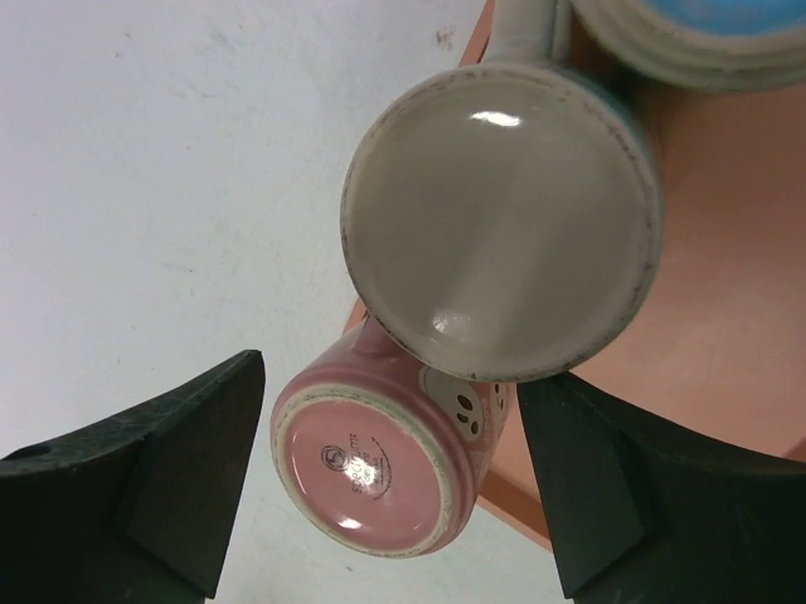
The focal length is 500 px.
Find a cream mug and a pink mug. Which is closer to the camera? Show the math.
Cream mug: at (501, 200), depth ≈ 10.8 cm
Pink mug: at (384, 441), depth ≈ 17.3 cm
Compare the depths: 10.8 < 17.3
Closer: cream mug
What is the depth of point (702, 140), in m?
0.21
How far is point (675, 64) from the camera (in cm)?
11.0
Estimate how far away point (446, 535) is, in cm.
17.6
